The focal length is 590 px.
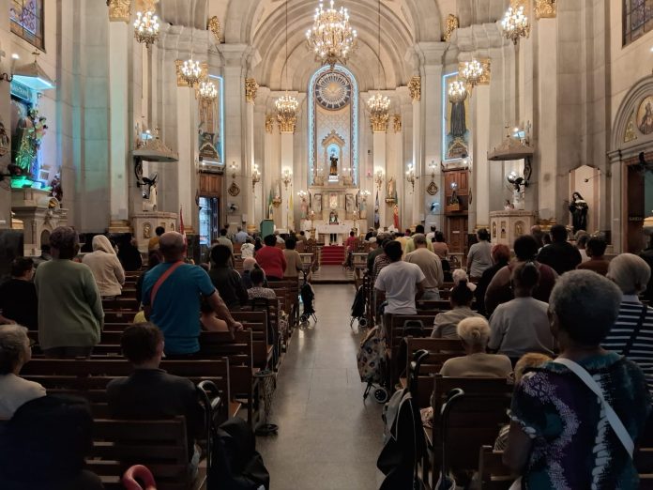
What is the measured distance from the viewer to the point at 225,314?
4488 mm

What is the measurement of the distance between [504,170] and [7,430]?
20799 mm

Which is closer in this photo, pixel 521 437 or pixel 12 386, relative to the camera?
pixel 521 437

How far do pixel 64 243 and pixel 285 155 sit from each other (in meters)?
32.7

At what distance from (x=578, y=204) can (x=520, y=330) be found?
10659 mm

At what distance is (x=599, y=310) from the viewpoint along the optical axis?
1.93 metres

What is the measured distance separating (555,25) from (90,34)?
11.7m

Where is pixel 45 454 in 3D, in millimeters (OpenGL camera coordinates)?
(-894, -667, -1863)

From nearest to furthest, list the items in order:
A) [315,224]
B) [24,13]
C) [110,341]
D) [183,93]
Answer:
[110,341] → [24,13] → [183,93] → [315,224]

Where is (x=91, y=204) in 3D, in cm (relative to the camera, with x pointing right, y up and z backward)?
(-595, 103, -1482)

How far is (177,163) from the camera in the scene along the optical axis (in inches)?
827

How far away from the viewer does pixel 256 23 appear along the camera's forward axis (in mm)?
30875

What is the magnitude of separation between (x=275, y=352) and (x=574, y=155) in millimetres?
10535

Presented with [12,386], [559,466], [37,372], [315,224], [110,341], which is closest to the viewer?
[559,466]

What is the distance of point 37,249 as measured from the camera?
10469 millimetres

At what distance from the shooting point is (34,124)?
11766 mm

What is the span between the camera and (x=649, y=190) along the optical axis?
1232cm

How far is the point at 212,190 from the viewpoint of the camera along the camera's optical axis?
25016 mm

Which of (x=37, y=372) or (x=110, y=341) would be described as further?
(x=110, y=341)

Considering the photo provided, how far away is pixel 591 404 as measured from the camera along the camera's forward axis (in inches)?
72.1

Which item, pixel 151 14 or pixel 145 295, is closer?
pixel 145 295

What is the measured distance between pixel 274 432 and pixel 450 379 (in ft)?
8.16

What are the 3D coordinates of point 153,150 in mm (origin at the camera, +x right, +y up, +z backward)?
(-4599, 2505, -15555)
